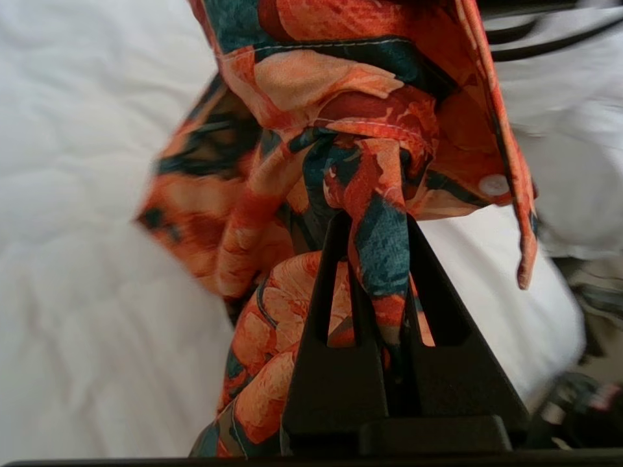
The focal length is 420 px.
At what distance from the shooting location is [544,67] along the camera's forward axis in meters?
0.877

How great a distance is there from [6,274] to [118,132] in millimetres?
168

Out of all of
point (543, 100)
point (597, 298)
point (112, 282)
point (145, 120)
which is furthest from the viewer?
point (597, 298)

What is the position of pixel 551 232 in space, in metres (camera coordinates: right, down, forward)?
(0.630, -0.003, 1.060)

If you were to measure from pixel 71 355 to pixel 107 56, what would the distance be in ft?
1.027

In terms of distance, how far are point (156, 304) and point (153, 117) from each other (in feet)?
0.675

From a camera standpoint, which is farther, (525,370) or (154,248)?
(525,370)

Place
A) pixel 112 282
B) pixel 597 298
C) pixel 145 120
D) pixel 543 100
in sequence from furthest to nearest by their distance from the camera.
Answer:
pixel 597 298 > pixel 543 100 > pixel 145 120 > pixel 112 282

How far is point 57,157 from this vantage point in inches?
15.28

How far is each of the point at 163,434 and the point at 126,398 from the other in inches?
1.59

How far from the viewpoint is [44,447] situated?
0.973ft

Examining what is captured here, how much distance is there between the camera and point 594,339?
4.546 ft

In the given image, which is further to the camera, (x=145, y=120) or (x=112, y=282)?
(x=145, y=120)

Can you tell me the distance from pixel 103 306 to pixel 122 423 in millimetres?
93

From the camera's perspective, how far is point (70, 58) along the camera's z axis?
440 millimetres

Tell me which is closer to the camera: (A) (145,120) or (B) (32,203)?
(B) (32,203)

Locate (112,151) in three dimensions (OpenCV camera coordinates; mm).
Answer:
(-191, -79, 413)

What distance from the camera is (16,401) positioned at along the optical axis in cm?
30.2

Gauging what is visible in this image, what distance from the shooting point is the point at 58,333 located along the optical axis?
12.95 inches

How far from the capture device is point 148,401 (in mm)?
332

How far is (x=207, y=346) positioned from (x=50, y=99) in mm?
279

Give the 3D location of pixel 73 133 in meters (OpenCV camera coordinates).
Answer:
(-0.223, -0.094, 0.404)

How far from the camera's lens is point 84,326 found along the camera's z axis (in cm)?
33.8
